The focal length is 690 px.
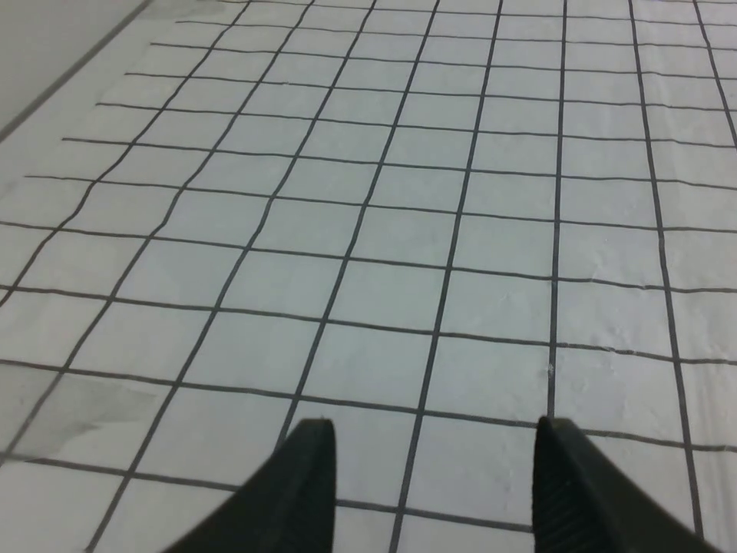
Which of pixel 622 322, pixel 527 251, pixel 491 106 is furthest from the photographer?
pixel 491 106

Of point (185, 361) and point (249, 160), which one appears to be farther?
point (249, 160)

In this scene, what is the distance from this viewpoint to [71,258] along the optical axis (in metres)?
0.354

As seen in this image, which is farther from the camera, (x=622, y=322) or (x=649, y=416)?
(x=622, y=322)

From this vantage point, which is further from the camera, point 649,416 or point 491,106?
point 491,106

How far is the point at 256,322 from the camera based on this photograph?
31.1 centimetres

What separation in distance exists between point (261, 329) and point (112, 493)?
88mm

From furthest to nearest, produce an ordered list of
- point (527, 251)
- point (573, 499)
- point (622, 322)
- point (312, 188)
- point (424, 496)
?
point (312, 188) → point (527, 251) → point (622, 322) → point (424, 496) → point (573, 499)

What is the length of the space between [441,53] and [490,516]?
35.3 cm

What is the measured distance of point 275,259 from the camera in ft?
1.122

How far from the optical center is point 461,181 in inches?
14.87

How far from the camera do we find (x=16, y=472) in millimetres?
263

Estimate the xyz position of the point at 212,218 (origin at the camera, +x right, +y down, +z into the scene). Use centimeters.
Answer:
(-8.1, -3.0, 37.0)

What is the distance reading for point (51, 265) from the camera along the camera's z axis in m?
0.351

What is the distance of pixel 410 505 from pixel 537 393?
0.069 meters

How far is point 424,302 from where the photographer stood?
0.312m

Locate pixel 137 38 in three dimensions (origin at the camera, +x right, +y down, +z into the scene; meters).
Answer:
(-0.174, -0.181, 0.543)

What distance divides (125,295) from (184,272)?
0.028 metres

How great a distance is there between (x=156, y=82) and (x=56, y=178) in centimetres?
11.5

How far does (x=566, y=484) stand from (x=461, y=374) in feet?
0.603

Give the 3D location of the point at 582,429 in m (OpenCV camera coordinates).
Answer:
(0.080, 0.058, 0.256)

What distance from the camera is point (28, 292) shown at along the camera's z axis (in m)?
0.337

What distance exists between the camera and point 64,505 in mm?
252
